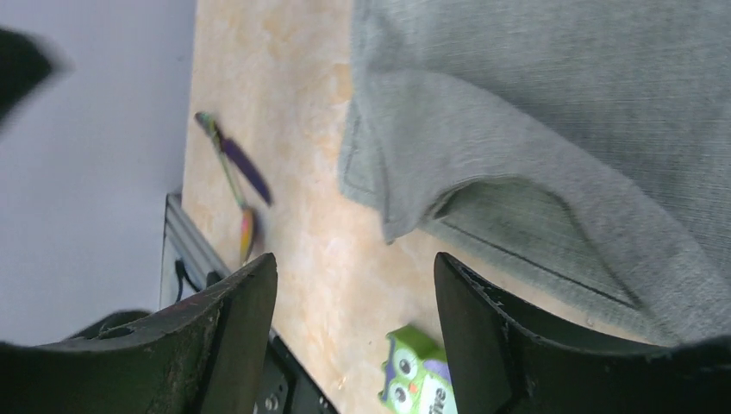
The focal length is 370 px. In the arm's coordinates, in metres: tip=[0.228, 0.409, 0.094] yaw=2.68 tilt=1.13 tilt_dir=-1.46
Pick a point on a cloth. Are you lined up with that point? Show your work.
Cloth: at (536, 140)
Spot straight below the gripper: (464, 248)
Error right in the picture ≈ 0.062 m
Error up in the picture ≈ 0.043 m
Picture right, in the arm's axes = (cos(yaw), sin(yaw)) = (cos(2.68), sin(2.68)) = (-0.895, 0.445)
Picture up, in the arm's axes = (-sin(yaw), cos(yaw)) = (-0.445, -0.895)
Move = error right × picture right + error up × picture up = 0.062 × (-0.895, 0.445) + 0.043 × (-0.445, -0.895) = (-0.075, -0.011) m
Goal = tip + move = (0.228, 0.409) + (-0.075, -0.011) = (0.153, 0.398) m
Distance to move = √((-0.075)² + (-0.011)²) = 0.076 m
Lined up (within 0.02 m)? 0.076 ≥ 0.02, so no
